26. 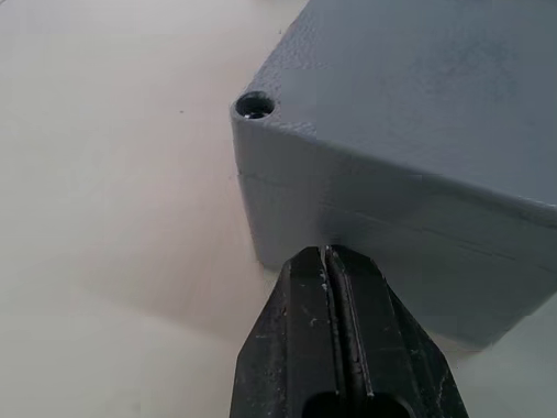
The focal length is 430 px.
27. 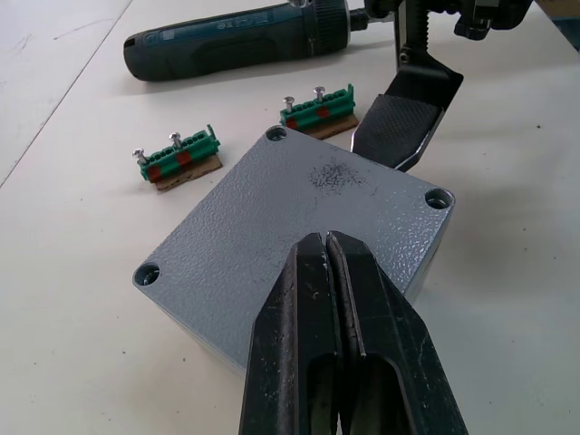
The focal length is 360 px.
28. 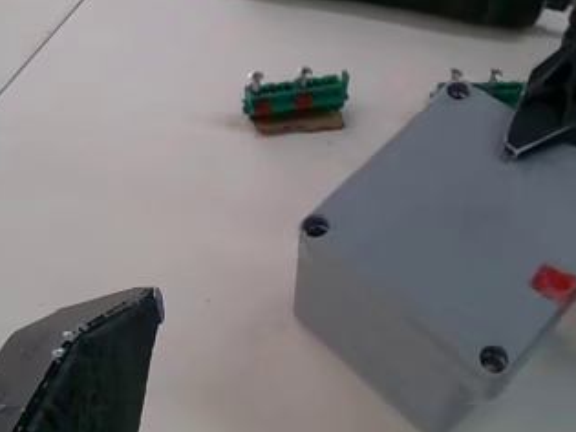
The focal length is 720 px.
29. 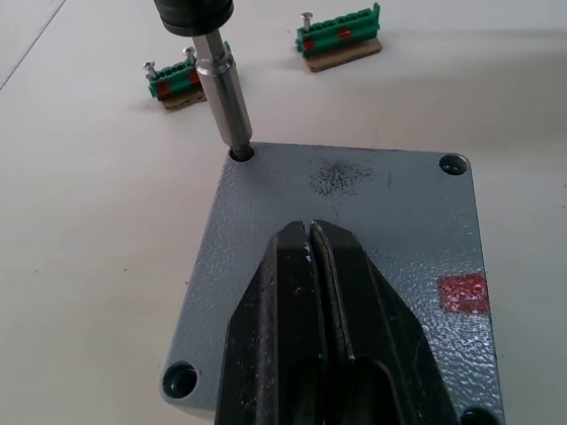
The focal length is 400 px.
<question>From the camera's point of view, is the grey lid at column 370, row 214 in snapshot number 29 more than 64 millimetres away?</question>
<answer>yes</answer>
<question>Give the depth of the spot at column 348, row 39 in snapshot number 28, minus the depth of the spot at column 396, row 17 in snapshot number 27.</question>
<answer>220 millimetres</answer>
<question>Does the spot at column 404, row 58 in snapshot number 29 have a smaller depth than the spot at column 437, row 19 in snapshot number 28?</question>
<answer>yes</answer>
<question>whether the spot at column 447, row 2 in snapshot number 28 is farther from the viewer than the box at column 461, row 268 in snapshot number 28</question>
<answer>yes</answer>
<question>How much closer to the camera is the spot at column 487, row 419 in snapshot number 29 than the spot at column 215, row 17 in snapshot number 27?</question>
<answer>184 millimetres</answer>
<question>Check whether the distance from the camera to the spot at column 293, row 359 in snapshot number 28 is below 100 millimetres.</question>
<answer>no</answer>
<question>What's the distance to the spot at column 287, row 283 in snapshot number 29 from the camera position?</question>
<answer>72 millimetres</answer>
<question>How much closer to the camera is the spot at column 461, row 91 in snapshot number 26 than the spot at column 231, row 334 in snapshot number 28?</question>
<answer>164 millimetres</answer>
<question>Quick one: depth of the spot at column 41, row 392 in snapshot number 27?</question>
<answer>149 millimetres</answer>
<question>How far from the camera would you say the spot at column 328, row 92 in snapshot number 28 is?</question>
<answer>323 millimetres</answer>
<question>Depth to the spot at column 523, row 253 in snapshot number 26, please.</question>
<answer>76 millimetres</answer>
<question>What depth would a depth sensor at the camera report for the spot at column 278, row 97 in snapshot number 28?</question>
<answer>317 millimetres</answer>
